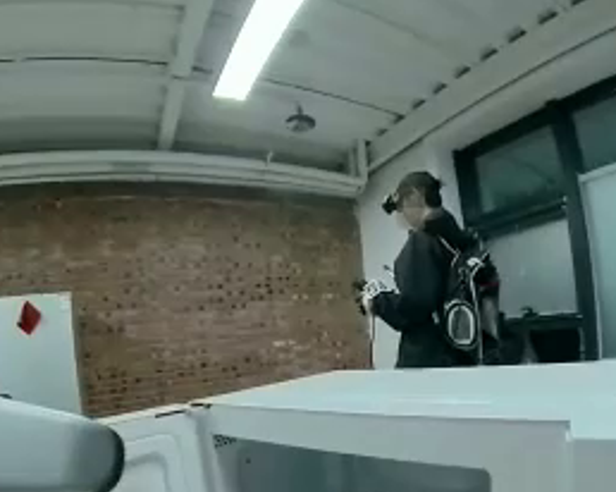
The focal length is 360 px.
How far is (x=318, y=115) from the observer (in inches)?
121.90

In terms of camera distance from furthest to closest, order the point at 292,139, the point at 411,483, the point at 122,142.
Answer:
1. the point at 292,139
2. the point at 122,142
3. the point at 411,483

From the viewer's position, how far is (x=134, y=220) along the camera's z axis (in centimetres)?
291.9

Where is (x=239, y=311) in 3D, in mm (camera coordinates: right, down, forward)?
(-595, 548, 3101)

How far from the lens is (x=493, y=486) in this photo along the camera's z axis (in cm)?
15.6

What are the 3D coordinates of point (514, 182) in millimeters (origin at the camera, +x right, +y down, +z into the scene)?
(1564, -565, 2663)

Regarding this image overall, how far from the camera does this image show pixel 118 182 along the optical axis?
2936 mm

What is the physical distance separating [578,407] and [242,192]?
3.371 m

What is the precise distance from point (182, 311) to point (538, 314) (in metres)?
2.750

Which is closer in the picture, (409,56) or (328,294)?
(409,56)

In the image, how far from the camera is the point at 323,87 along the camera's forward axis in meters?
2.741

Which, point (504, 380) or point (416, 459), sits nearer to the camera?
point (416, 459)

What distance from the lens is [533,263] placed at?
241.3 cm

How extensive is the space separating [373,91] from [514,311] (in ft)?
6.473

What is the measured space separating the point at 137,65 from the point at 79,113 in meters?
0.665

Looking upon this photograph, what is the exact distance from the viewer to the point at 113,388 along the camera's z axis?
2489 mm

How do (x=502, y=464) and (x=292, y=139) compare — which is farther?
(x=292, y=139)

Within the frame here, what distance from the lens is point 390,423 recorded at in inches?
8.05

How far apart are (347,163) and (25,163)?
2.784 metres

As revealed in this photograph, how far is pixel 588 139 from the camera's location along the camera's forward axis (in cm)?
213.7

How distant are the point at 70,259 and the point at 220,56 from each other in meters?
1.806

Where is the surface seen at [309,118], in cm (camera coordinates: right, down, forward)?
(0.4, -85.4, 250.3)

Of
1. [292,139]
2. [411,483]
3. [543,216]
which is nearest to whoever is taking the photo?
[411,483]
